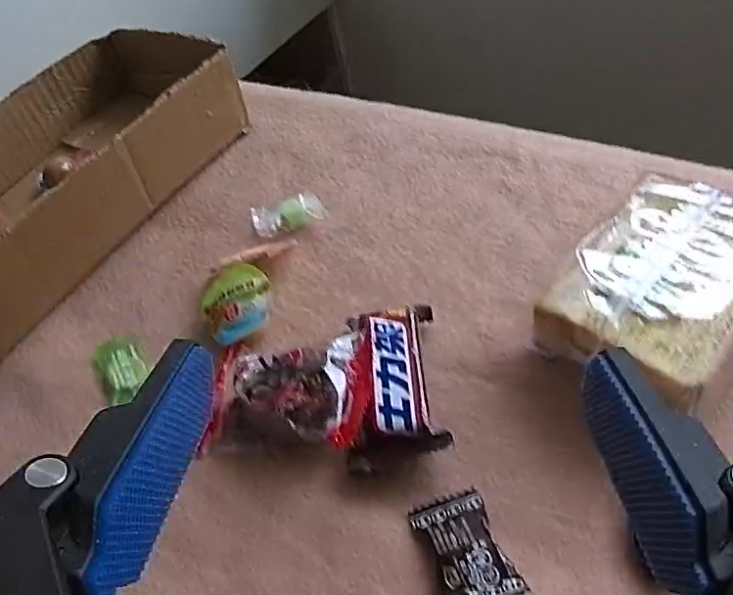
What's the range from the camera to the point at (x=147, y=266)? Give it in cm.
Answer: 34.0 centimetres.
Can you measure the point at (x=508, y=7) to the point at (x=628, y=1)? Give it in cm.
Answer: 16.7 centimetres.
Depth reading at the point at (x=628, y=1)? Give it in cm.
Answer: 62.8 centimetres.
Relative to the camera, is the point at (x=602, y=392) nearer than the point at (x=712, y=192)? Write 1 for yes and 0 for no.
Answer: 1
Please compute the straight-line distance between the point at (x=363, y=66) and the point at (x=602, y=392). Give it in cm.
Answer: 92.5 centimetres.
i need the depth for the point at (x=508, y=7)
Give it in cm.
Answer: 72.0 centimetres.
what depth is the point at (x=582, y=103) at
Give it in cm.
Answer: 77.2 centimetres.
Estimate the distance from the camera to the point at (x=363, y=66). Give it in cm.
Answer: 93.5 centimetres.
